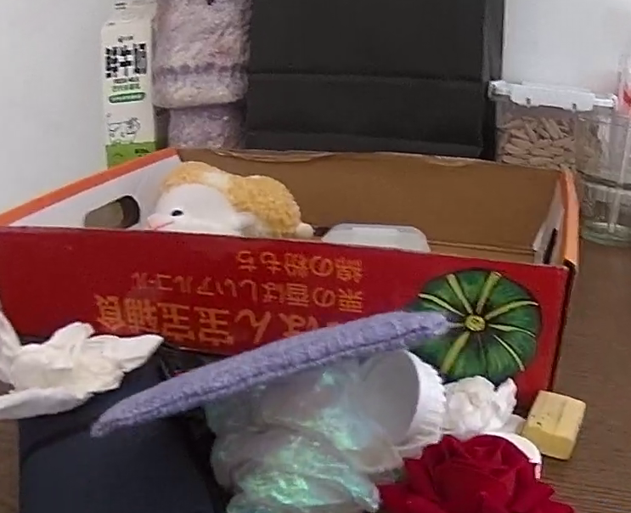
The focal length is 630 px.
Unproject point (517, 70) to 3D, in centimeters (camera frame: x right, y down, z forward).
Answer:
(21.4, -21.4, 65.8)

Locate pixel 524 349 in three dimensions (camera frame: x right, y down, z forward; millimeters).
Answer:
(89, 39, 258)

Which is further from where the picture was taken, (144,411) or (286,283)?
(286,283)

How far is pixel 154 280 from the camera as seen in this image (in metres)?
0.312

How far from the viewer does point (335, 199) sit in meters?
0.511

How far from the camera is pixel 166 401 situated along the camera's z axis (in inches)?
6.17

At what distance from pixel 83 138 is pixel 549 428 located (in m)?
0.875

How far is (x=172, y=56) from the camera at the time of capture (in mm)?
685

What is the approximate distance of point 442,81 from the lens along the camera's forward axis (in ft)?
1.919

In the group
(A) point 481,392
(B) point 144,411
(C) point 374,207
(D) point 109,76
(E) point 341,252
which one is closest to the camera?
(B) point 144,411

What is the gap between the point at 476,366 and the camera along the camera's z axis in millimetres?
268

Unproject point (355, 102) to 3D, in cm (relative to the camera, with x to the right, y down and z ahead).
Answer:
(3.6, -15.7, 63.1)

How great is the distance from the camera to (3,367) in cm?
22.2

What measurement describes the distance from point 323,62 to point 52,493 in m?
0.534

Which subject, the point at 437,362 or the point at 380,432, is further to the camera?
the point at 437,362

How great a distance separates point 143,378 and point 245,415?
0.229ft

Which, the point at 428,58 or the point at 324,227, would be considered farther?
the point at 428,58

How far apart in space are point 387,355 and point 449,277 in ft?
0.178

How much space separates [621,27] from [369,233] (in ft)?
1.442

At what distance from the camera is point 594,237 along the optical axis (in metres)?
0.511

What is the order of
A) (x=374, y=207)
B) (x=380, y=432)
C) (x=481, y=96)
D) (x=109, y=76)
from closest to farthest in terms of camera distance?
(x=380, y=432) < (x=374, y=207) < (x=481, y=96) < (x=109, y=76)

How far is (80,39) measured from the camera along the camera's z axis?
2.903 feet

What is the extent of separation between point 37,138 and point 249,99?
0.492 m
